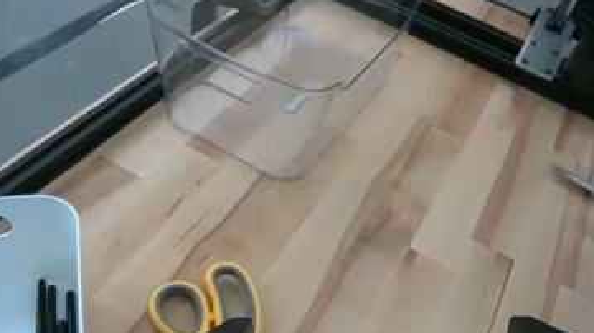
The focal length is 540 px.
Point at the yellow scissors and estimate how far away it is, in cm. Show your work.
Location: (226, 281)
Edge pixels: (148, 308), (257, 301)
Apparent span = √((257 - 148)² + (308 - 301)²) = 109 px
Physical span ≈ 7.4 cm
Depth = focal length × physical span / apparent span = 540 × 7.4 / 109 = 36.7 cm
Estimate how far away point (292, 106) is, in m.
0.406
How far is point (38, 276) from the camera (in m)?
0.357
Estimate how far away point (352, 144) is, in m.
0.527
